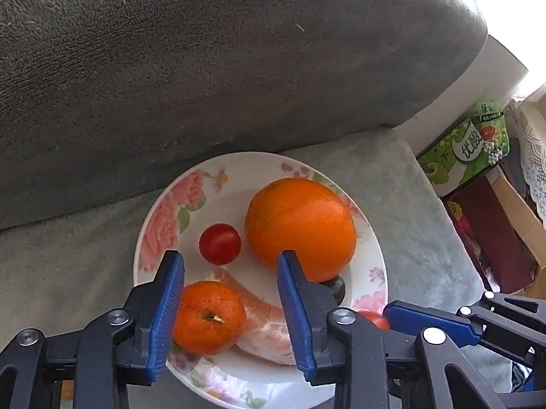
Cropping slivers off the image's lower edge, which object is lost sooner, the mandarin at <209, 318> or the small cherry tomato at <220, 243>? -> the mandarin
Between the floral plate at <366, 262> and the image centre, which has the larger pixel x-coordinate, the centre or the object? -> the object
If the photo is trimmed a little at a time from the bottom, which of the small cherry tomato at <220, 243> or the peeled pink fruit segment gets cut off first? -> the peeled pink fruit segment
